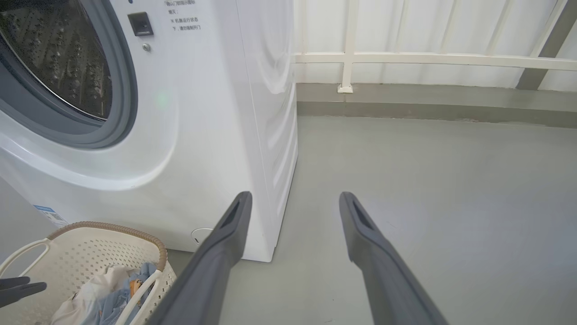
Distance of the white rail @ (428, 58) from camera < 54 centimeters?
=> No.
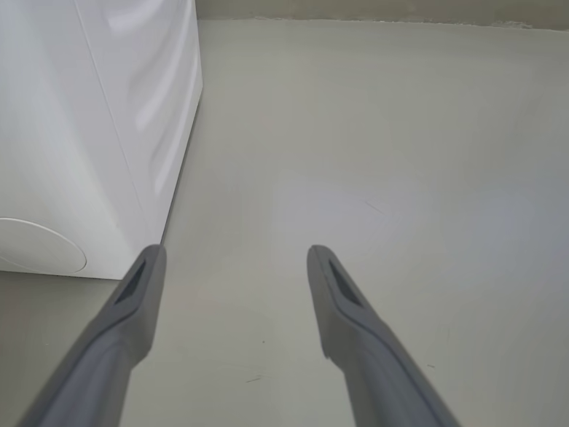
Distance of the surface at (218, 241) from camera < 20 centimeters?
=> No.
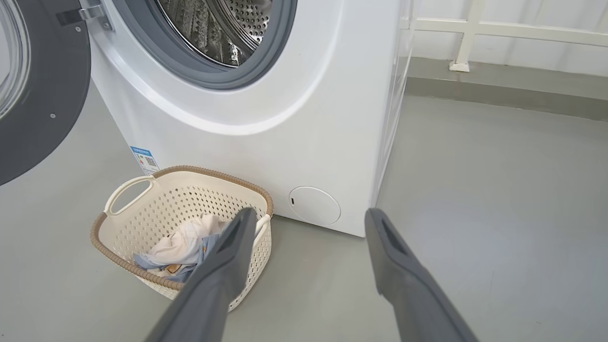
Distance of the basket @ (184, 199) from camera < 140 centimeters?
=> Yes.
